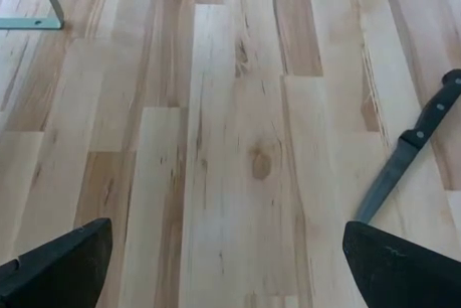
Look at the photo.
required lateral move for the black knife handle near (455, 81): right
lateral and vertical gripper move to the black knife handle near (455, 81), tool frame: right by 23 centimeters / up by 4 centimeters
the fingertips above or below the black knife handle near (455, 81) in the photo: below
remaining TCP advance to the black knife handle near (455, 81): 23 centimeters
